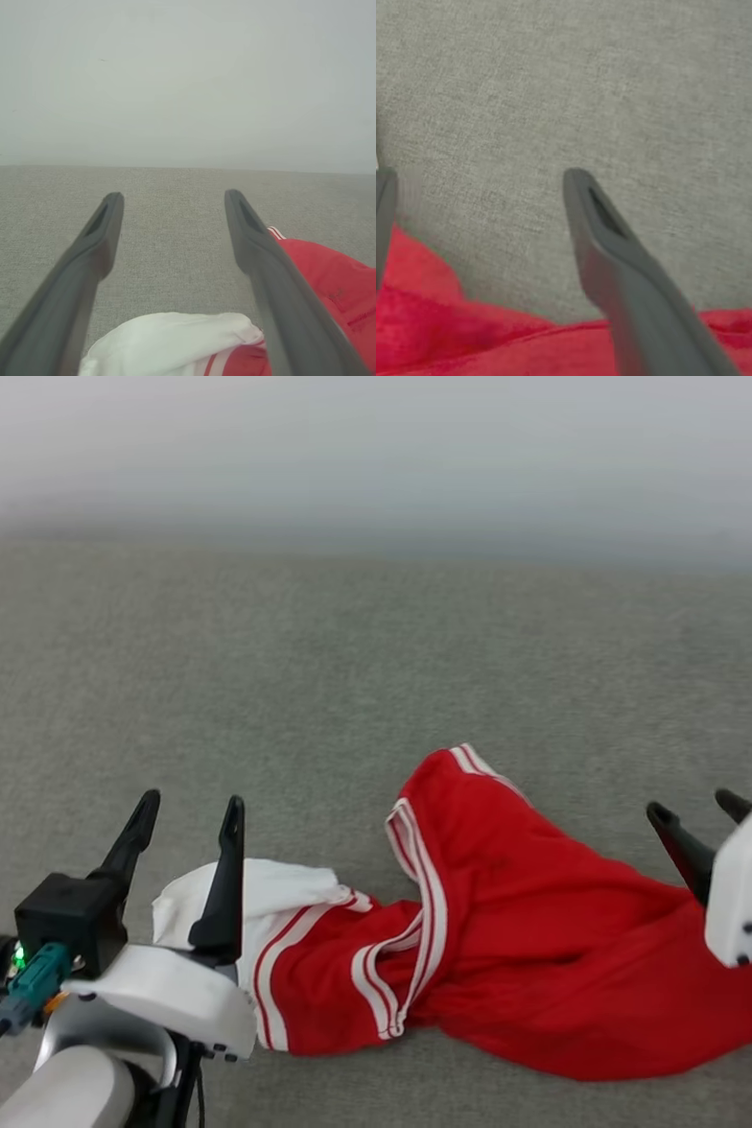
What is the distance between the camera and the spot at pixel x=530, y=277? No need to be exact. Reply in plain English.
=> Estimated at 18 centimetres.
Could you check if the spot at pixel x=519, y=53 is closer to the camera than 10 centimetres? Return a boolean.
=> false
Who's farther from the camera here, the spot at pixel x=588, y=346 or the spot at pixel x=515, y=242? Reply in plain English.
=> I think the spot at pixel x=515, y=242.
